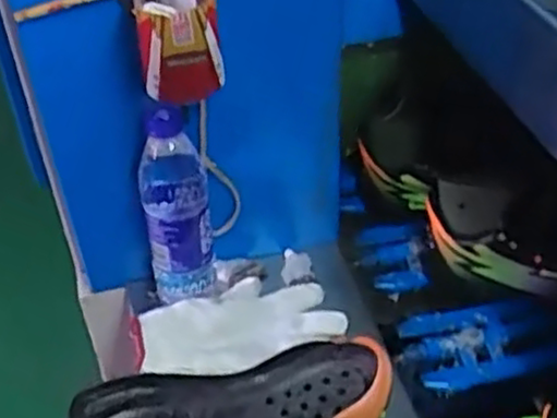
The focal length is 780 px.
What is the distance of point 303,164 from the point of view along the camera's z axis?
84.0cm

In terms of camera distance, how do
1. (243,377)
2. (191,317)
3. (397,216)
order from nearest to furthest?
(243,377), (191,317), (397,216)

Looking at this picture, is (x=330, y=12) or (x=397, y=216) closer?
(x=330, y=12)

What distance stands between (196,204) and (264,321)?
0.439 feet

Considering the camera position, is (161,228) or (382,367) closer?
(382,367)

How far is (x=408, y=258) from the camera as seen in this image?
886 mm

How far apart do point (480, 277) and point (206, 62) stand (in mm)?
385

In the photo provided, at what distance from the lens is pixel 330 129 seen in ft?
2.662

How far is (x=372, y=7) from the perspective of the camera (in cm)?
69.7

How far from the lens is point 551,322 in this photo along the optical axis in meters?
0.790

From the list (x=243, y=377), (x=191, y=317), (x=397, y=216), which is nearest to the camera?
(x=243, y=377)

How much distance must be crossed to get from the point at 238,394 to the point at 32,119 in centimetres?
33.3

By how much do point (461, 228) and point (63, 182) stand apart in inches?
16.29

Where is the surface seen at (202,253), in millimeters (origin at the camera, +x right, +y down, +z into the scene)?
(-74, 44, 756)

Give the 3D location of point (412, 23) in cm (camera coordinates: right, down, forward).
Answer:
(11.7, -16.1, 67.5)

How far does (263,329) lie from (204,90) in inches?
9.97

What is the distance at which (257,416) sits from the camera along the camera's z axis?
0.631 metres

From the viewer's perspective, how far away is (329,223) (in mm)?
852

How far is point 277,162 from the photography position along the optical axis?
85.3cm

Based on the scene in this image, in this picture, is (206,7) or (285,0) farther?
(285,0)

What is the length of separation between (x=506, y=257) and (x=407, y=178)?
0.503 feet

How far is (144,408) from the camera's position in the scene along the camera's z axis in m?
0.646

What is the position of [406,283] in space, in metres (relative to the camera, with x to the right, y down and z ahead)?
(0.141, 0.082, 0.866)
